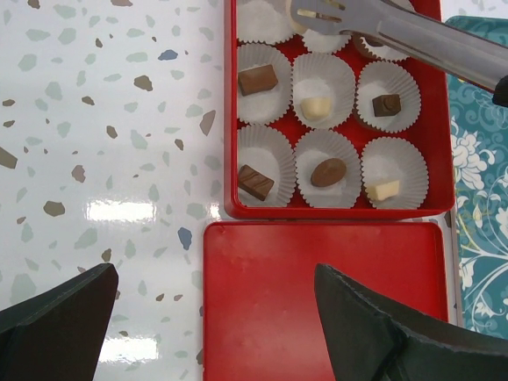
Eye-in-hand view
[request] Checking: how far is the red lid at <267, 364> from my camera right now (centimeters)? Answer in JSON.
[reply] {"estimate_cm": 32.4}
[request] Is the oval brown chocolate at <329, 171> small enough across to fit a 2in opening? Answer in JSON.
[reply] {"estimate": true}
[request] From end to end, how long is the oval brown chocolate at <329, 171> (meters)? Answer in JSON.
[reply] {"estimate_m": 0.038}
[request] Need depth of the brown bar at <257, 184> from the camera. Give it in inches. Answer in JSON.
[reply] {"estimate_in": 12.7}
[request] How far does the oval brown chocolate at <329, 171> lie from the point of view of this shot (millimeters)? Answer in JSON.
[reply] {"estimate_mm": 329}
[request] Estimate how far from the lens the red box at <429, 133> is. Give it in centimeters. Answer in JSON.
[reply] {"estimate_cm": 33.1}
